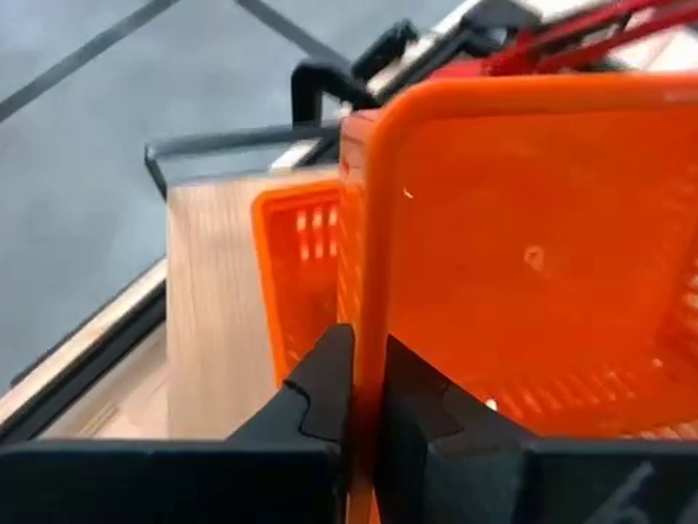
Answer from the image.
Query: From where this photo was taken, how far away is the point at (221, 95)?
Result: 153.5 centimetres.
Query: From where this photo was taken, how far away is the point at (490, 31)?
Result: 48.1 centimetres.
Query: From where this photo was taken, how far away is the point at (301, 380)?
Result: 7.4 centimetres.
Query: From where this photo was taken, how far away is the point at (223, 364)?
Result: 22.2 centimetres.
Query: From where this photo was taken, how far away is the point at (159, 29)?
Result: 164.4 centimetres.
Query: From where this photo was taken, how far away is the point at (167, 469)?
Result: 3.3 centimetres.
